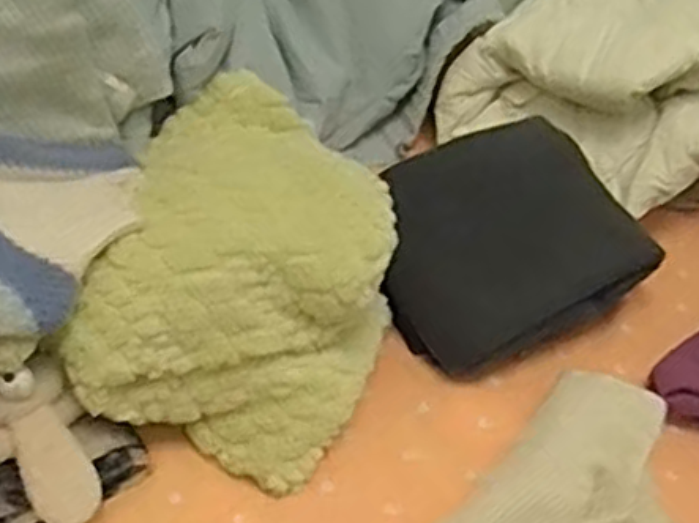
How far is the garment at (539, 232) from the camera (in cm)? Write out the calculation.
Edge pixels: (394, 328), (633, 218)
Real size: about 24.9 cm
Size in pixels = sqrt((633 - 394)^2 + (328 - 218)^2) = 263 px
Focal length: about 910 px
Distance = focal length * real size / size in pixels = 910 * 24.9 / 263 = 86.2 cm
